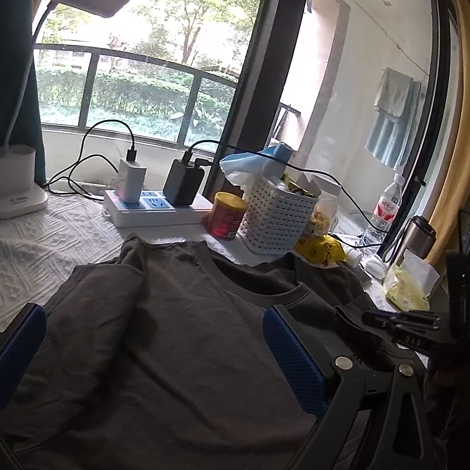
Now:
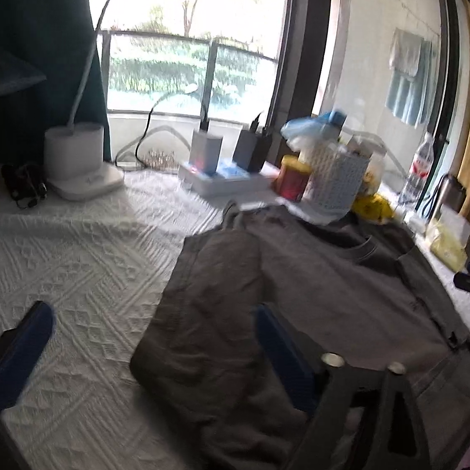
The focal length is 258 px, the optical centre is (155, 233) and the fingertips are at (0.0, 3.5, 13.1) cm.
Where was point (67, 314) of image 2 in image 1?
out of view
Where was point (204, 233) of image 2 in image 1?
[96, 264]
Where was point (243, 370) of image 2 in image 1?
[69, 404]
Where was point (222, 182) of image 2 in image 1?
[141, 213]
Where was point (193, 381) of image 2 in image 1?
[22, 401]
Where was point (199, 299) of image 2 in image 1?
[54, 327]
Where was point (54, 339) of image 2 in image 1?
out of view
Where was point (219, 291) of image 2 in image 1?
[74, 323]
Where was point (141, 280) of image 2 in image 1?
[20, 300]
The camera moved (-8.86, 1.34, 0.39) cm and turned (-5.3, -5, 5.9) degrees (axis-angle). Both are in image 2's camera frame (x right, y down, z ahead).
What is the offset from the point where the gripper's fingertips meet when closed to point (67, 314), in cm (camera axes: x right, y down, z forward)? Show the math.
Match in image 1: out of view, so can't triangulate
Depth by eye ≈ 18.2 cm
Right of the camera ≈ -6.7 cm
Down from the camera ≈ 6.2 cm
From the fingertips = (right, down, depth) - fingertips = (-6.7, 6.2, 18.2) - (0.0, 3.5, 13.1) = (-6.7, 2.7, 5.1) cm
Would the fingertips close on that exact spot? no
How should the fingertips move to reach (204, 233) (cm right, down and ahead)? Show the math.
Match in image 1: (96, 264)
Lens distortion: small
Without the rotation = (96, 264) rotated by (5.3, 5, -5.9) degrees = (122, 244)
Shift in x = 122 - 204 = -82 px
Pixels from centre = 122 - 155 = -33 px
Depth = (focal length × move right - pixels from centre × move ahead) / shift = (258 × (-8.86) - (-33) × 0.39) / (-82) = (-2285.88 - (-12.87)) / (-82) = -2273.01 / (-82) = 27.7 cm
Right of the camera = (x - centre x) × depth / focal length = (204 - 155) × 27.7 / 258 = 5.3 cm
Down from the camera = (y - centre y) × depth / focal length = (233 - 233) × 27.7 / 258 = 0.0 cm
From the fingertips = (right, down, depth) - fingertips = (5.3, 0.0, 27.7) - (0.0, 3.5, 13.1) = (5.3, -3.5, 14.6) cm
Would the fingertips close on that exact spot? no
